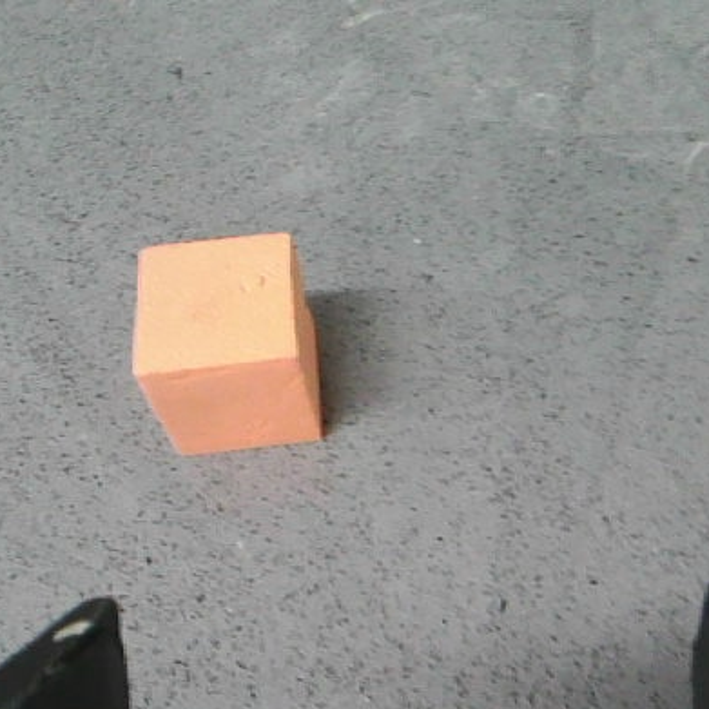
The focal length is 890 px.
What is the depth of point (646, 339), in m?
0.393
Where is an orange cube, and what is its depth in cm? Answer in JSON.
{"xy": [225, 336], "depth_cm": 32.8}
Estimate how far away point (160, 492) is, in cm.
36.6
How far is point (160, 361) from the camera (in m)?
0.324
